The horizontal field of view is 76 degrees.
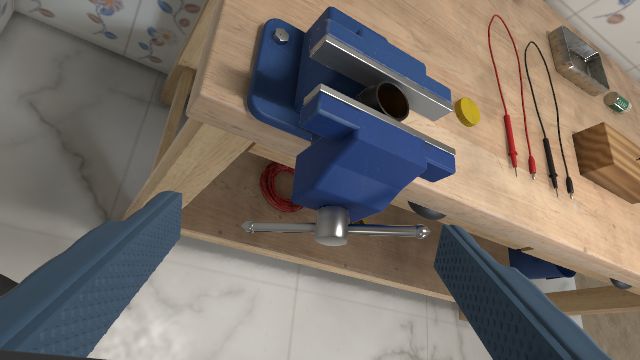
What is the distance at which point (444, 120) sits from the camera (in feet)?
1.931

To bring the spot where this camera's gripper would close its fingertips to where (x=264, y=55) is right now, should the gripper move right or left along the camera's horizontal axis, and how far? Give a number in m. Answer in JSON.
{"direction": "left", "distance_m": 0.053}

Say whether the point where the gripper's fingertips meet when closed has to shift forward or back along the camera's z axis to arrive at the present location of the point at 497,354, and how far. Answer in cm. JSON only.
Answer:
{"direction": "back", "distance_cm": 6.5}

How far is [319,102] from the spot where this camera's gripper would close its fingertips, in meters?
0.117

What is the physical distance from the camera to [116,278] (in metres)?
0.133

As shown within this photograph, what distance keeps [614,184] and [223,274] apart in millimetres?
1006

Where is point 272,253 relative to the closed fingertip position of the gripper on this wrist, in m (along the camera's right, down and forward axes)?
(-0.126, 0.176, 0.925)

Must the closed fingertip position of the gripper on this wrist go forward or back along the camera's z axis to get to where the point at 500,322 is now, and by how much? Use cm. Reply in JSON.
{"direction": "back", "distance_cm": 6.6}

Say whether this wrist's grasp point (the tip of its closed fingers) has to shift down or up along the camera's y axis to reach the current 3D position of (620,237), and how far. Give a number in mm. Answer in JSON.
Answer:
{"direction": "down", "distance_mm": 84}

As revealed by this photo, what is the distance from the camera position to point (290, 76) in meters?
0.435

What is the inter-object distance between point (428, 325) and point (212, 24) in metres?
1.488

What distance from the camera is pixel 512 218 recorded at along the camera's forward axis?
602 millimetres

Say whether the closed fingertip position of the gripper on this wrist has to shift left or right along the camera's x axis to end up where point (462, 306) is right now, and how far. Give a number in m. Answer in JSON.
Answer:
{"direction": "right", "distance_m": 0.063}

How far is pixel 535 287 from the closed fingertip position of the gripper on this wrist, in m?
0.101

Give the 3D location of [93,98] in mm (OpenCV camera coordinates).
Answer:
(-660, -237, 1200)

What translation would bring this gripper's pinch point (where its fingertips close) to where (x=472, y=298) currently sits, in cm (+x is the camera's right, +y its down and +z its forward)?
(6.4, 2.2, -4.3)

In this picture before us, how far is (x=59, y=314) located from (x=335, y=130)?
0.231 m

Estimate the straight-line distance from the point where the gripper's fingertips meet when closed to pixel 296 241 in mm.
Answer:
937

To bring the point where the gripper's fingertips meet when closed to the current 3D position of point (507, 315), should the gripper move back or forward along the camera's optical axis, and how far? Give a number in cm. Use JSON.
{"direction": "back", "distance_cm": 7.0}

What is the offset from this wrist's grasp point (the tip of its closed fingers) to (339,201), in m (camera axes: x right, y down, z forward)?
(0.021, -0.007, 0.146)
